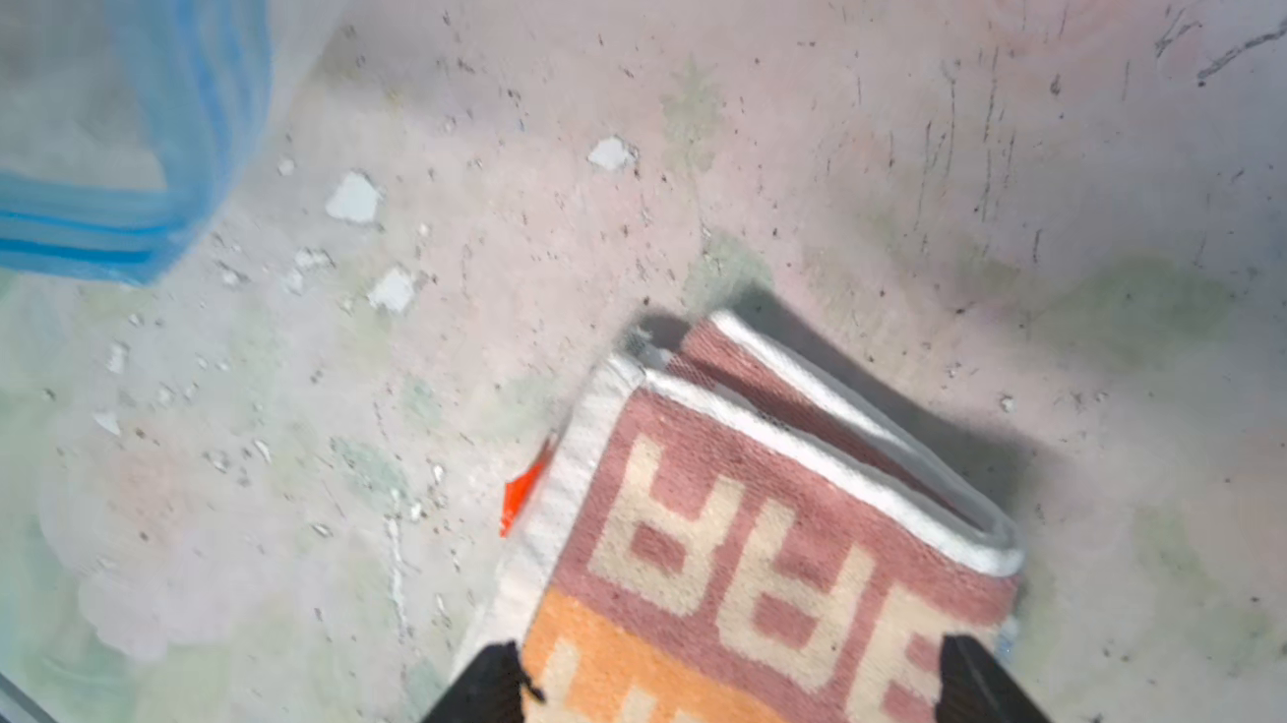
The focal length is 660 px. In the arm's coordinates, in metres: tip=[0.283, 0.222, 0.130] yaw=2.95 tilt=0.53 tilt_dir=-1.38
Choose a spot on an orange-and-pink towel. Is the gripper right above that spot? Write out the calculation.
Orange-and-pink towel: at (751, 554)
Going straight down, the gripper lands at: (789, 482)
Offset right in the picture ≈ -0.010 m
Offset up in the picture ≈ -0.020 m
Picture right, in the arm's axes = (cos(yaw), sin(yaw)) = (cos(2.95), sin(2.95)) = (-0.982, 0.190)
Picture up, in the arm's axes = (-sin(yaw), cos(yaw)) = (-0.190, -0.982)
Move = offset right · picture right + offset up · picture up = -0.010 · (-0.982, 0.190) + (-0.020) · (-0.190, -0.982) = (0.014, 0.018) m
Target = tip + move = (0.283, 0.222) + (0.014, 0.018) = (0.297, 0.240) m
Distance to move = √(0.014² + 0.018²) = 0.023 m
Lined up (within 0.02 m)? 0.023 ≥ 0.02, so no
